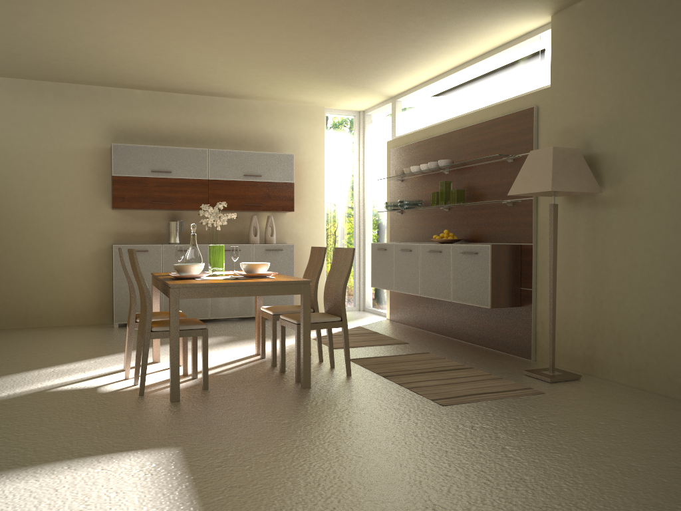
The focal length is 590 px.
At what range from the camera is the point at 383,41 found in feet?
18.7

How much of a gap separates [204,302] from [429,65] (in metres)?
4.00

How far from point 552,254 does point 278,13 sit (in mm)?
3008

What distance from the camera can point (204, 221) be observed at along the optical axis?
16.1ft

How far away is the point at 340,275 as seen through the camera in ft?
15.6

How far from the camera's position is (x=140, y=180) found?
7.27m

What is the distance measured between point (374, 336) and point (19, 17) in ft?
15.0

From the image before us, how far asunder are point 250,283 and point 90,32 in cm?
312

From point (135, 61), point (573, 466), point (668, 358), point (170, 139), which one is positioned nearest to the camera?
point (573, 466)

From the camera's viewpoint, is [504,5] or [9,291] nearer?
[504,5]

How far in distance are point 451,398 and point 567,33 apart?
3145 mm

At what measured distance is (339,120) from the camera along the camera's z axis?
8.75 metres

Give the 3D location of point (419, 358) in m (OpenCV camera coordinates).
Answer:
(0.71, 0.94, 5.34)

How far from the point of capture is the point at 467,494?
2523mm

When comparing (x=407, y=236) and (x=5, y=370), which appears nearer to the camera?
(x=5, y=370)

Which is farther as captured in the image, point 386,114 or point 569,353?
point 386,114

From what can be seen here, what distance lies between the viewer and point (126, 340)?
4.86 metres

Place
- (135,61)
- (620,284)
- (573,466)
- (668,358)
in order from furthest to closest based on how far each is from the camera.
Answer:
(135,61) > (620,284) > (668,358) > (573,466)

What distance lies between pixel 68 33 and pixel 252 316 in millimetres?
3963

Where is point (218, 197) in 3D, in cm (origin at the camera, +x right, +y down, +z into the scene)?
(-158, -75, 764)

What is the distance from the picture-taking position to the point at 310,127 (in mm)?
8457

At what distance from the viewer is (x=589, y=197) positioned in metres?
4.68

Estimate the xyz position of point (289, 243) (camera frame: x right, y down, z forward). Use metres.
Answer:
(-0.72, -0.17, 8.38)
